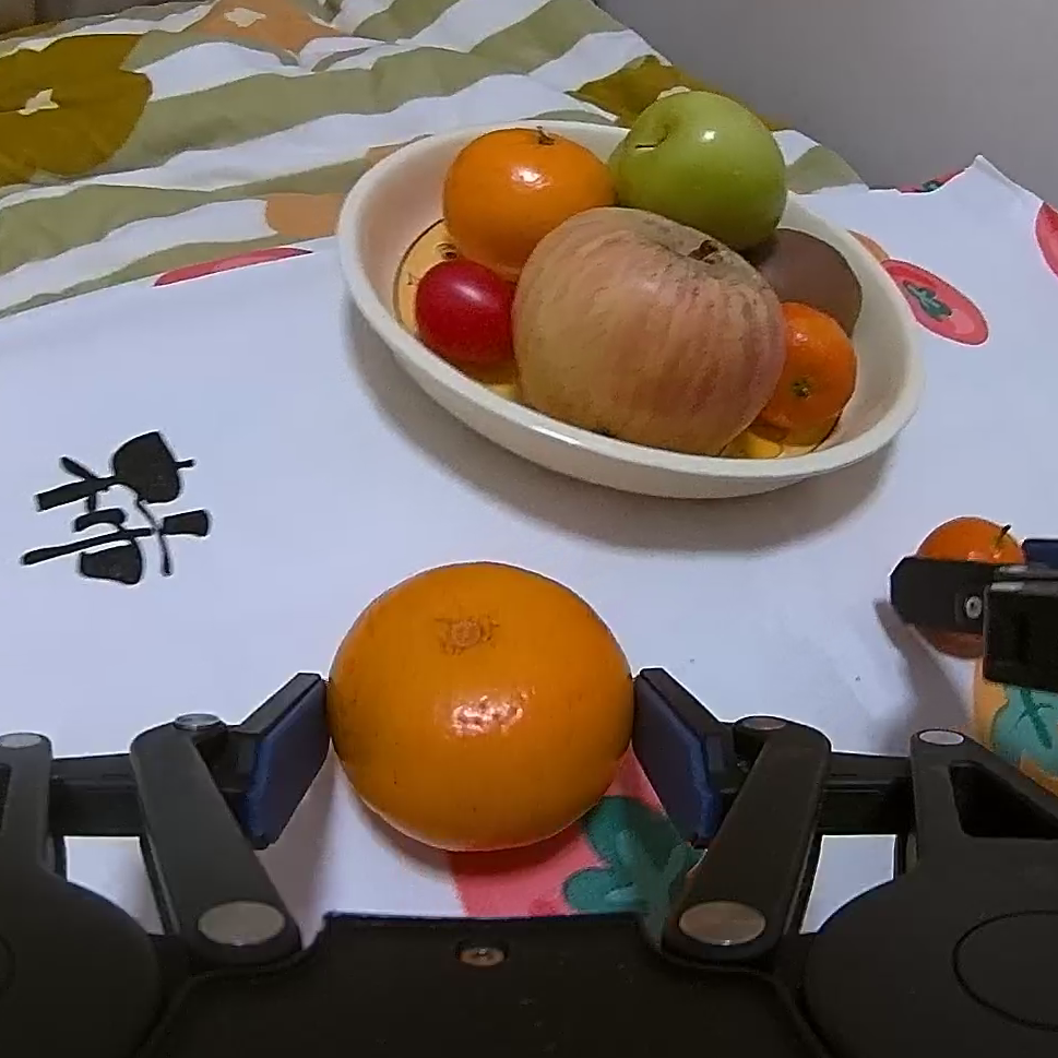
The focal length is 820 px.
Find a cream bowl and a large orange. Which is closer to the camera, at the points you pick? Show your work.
Cream bowl: at (892, 419), depth: about 21.7 cm
Large orange: at (478, 705), depth: about 13.2 cm
Compare the depths: 13.2 < 21.7
Closer: large orange
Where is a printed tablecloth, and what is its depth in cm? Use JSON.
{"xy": [274, 446], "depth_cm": 22.8}
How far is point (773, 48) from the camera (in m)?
0.994
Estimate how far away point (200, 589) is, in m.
0.195
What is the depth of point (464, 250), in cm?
26.2
